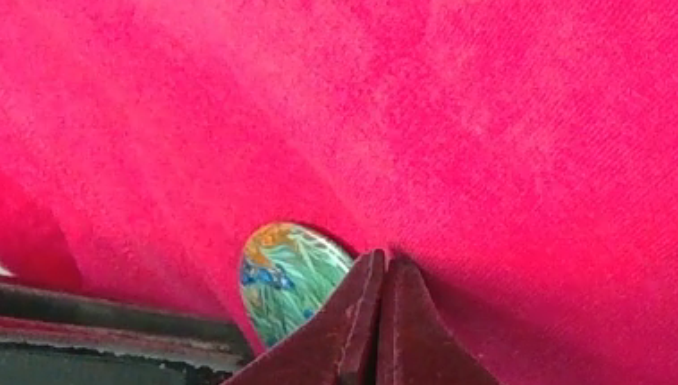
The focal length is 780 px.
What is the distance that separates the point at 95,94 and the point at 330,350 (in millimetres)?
128

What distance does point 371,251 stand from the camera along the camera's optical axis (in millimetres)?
146

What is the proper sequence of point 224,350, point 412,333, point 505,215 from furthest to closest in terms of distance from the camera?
point 224,350, point 505,215, point 412,333

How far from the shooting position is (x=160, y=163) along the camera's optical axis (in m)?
0.194

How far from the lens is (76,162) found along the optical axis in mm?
219

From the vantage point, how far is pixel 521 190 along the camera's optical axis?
0.119 m

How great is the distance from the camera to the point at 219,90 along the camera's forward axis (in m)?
0.169

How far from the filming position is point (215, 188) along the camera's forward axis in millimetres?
183

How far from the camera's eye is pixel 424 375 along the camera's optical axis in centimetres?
8.8

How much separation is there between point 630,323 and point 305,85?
7.1cm

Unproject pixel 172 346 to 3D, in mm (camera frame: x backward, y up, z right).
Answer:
(-165, -32, -34)

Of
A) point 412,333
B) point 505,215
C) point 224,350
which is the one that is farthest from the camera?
point 224,350

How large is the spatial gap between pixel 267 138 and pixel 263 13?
0.029 meters

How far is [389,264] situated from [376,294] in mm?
18

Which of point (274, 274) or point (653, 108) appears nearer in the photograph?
point (653, 108)

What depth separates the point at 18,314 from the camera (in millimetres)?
200

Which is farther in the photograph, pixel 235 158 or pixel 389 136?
pixel 235 158

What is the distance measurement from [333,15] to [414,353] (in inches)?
2.56

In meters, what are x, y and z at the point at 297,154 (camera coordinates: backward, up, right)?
(-0.159, 0.008, -0.008)

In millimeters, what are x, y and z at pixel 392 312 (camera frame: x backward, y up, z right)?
(-111, -17, 8)

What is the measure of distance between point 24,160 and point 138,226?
0.154 ft

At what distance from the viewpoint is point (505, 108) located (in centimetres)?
11.8

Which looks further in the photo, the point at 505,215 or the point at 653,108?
the point at 505,215
